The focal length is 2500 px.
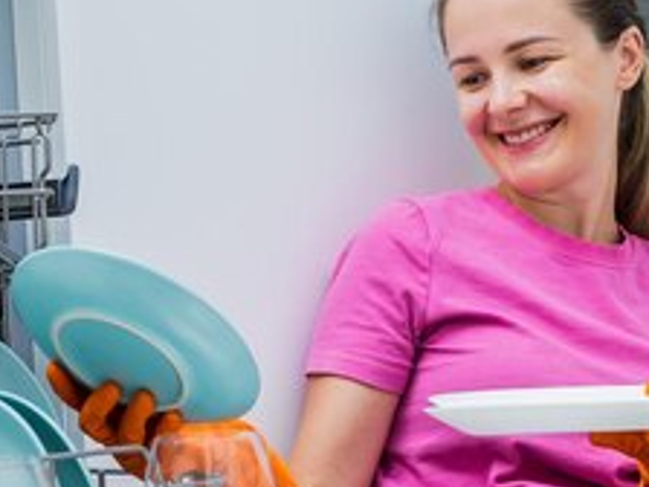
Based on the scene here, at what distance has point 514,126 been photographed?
208 cm

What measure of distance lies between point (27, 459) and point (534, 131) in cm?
79

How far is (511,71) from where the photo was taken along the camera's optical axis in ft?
6.80

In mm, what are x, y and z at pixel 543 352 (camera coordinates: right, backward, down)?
(177, -2020, 88)

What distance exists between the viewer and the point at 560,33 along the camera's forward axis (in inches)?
81.6

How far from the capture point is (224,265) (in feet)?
6.51

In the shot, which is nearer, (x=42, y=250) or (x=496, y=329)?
(x=42, y=250)

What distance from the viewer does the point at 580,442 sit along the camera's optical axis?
2.05 meters

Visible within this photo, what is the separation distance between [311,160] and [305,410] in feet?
0.68

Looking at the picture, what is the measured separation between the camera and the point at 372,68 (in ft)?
6.98

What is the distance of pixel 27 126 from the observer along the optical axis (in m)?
1.82

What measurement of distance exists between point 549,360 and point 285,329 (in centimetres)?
21

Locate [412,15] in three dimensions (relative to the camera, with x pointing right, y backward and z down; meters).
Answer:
(0.08, -2.16, -0.19)

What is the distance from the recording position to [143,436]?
1.70m

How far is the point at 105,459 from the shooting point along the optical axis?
72.7 inches

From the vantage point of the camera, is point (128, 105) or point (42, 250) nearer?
point (42, 250)

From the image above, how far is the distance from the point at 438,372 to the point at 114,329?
17.0 inches

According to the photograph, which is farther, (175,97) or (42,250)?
(175,97)

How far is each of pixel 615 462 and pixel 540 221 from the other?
22cm

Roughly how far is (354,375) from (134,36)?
320 mm

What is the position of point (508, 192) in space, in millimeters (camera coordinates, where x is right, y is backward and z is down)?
(156, -2130, -43)
